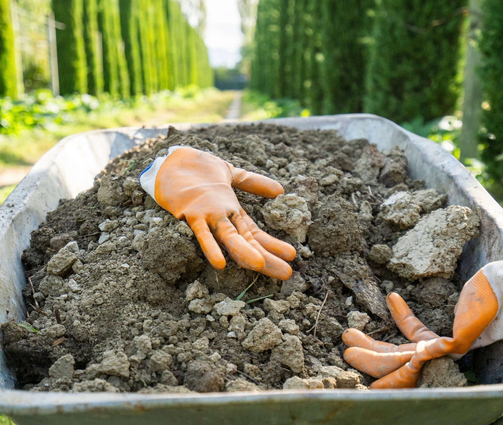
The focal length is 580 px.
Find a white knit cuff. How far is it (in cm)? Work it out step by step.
Location: (153, 172)
Edges: (143, 189), (172, 145)
Apparent span = sqrt((172 - 143)^2 + (189 - 145)^2) = 53 px
Physical span ≈ 5.9 cm
Distance = focal length * physical span / apparent span = 580 * 5.9 / 53 = 64.6 cm
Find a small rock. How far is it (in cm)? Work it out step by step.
Location: (434, 243)
Edges: (396, 272), (474, 212)
Apparent span = sqrt((474 - 396)^2 + (272 - 212)^2) = 98 px
Physical span ≈ 10.5 cm
Distance = focal length * physical span / apparent span = 580 * 10.5 / 98 = 62.1 cm
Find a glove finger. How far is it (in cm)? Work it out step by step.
Location: (372, 343)
Edges: (342, 336), (414, 350)
Apparent span = sqrt((414 - 342)^2 + (350 - 336)^2) = 73 px
Physical span ≈ 7.0 cm
Distance = focal length * physical span / apparent span = 580 * 7.0 / 73 = 55.6 cm
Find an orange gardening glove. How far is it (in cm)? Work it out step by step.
Location: (218, 208)
Edges: (160, 157), (290, 273)
Apparent span = sqrt((290 - 160)^2 + (273 - 157)^2) = 174 px
Physical span ≈ 18.2 cm
Distance = focal length * physical span / apparent span = 580 * 18.2 / 174 = 60.7 cm
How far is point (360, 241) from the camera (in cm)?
65.2
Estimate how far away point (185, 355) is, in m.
0.521
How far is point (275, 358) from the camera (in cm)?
53.3
